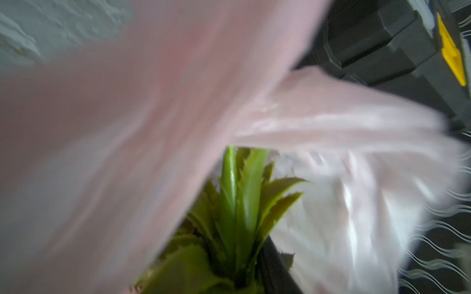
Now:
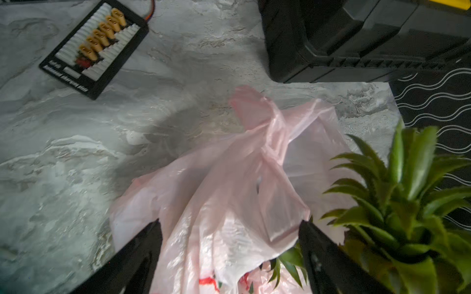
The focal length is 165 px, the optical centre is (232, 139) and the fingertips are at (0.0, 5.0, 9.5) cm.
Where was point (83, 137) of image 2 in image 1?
out of view
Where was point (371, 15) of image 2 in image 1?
[400, 34]
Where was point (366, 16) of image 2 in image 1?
[396, 32]
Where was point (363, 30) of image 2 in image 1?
[387, 49]
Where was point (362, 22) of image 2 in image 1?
[390, 38]
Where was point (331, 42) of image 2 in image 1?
[349, 51]
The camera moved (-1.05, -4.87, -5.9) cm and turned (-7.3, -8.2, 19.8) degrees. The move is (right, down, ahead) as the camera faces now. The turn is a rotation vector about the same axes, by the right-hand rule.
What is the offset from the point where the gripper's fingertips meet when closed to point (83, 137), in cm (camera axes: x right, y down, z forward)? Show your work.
Same point in image 1: out of view, so can't triangulate
Depth ~ 23.3 cm
Right of the camera = (x - centre x) * depth / focal length = (83 - 232) * 23.3 / 165 = -21.0 cm
Down from the camera = (y - centre y) * depth / focal length = (137 - 139) * 23.3 / 165 = -0.3 cm
Offset = (right, down, depth) - fingertips = (-21.0, -0.3, 23.3) - (0.0, 5.0, 9.5) = (-21.0, -5.3, 13.8) cm
Is that point where the fingertips would close? no
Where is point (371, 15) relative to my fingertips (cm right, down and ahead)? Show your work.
Same point in image 1: (400, 34)
Lens distortion: small
Corrected for the turn = (400, 34) rotated by (7.3, 8.2, -19.8) degrees = (417, -96)
Disparity in y = -96 - 15 = -111 px
Pixels from centre = -96 - 139 = -235 px
Depth = (focal length * move down - pixels from centre * move ahead) / disparity = (165 * (-4.87) - (-235) * (-5.9)) / (-111) = (-803.55 - 1386.5) / (-111) = -2190.05 / (-111) = 19.7 cm
Right of the camera ~ 16.8 cm
Down from the camera ~ -14.0 cm
Offset = (right, down, depth) - fingertips = (16.8, -14.0, 19.7) - (0.0, 5.0, 9.5) = (16.8, -19.0, 10.2) cm
Is that point where the fingertips would close? no
